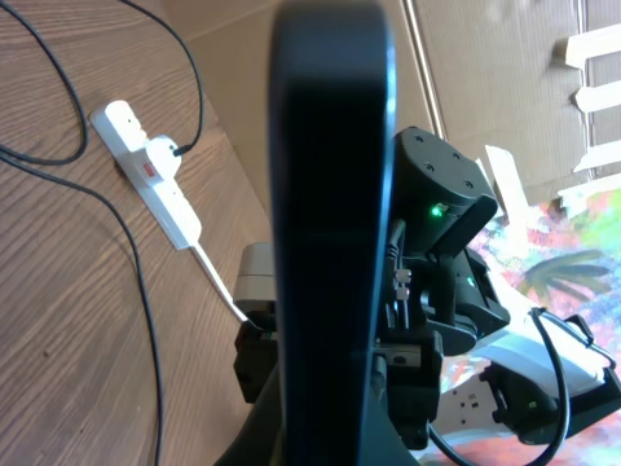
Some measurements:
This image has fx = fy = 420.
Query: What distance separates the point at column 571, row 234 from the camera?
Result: 40 in, roughly.
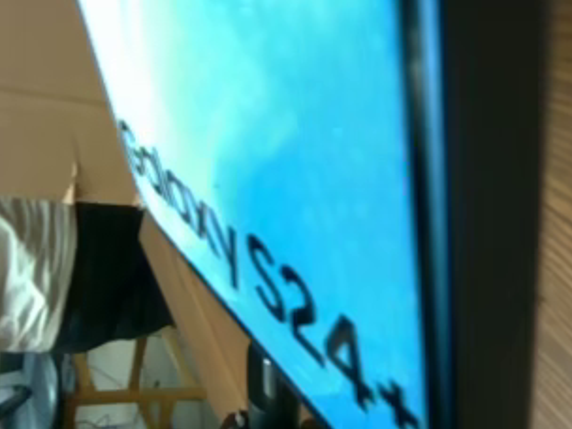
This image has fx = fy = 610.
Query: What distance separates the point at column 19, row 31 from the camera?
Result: 29 in, roughly.
